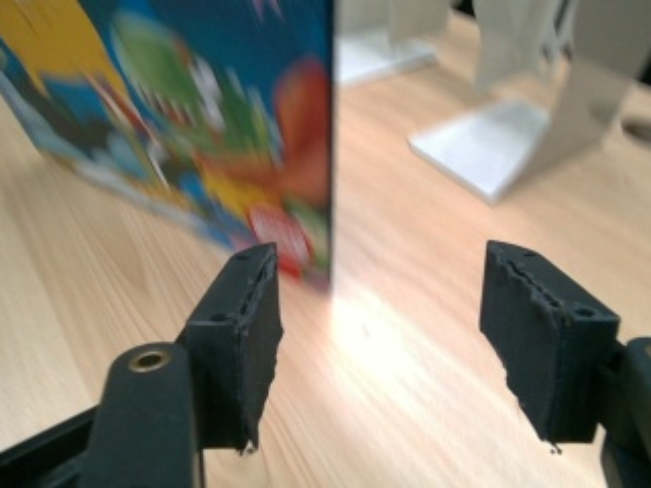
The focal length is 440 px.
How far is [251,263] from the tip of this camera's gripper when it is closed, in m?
0.036

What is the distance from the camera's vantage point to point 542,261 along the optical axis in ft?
0.284

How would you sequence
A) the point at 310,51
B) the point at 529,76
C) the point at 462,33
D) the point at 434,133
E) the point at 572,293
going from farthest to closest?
the point at 462,33, the point at 529,76, the point at 434,133, the point at 310,51, the point at 572,293

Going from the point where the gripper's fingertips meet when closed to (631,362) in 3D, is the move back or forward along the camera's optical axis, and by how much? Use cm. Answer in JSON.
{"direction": "back", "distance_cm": 5.1}

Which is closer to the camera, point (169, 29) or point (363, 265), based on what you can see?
point (169, 29)

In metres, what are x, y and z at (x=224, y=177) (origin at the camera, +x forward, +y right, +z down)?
(0.208, -0.046, -0.031)

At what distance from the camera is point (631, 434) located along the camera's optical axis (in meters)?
0.061

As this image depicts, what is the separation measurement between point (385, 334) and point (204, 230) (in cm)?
11.5

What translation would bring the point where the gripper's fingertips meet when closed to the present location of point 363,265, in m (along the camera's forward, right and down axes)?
(0.128, 0.007, 0.005)

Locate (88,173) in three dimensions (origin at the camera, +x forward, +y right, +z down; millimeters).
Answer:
(280, -147, -44)

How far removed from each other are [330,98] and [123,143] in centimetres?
13.9

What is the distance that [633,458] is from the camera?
62mm

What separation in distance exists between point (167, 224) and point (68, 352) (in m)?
0.087

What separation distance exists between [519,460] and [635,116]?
1.128ft

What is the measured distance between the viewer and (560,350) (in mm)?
68

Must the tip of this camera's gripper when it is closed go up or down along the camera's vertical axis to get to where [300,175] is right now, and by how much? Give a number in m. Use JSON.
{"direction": "up", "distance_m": 0.034}

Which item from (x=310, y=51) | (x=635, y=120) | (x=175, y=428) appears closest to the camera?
(x=175, y=428)

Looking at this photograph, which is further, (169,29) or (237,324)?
(169,29)

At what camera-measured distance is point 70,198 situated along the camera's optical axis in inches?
10.71

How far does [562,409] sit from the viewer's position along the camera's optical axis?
2.79 inches

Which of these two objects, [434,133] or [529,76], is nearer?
[434,133]

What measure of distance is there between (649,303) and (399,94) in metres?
0.252

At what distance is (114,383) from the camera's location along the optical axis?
2.42 inches

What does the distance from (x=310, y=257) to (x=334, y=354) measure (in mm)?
47

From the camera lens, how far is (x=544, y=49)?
0.345 m

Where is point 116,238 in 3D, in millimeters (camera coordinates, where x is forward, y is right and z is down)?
(249, -115, -3)

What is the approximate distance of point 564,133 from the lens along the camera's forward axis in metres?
0.285
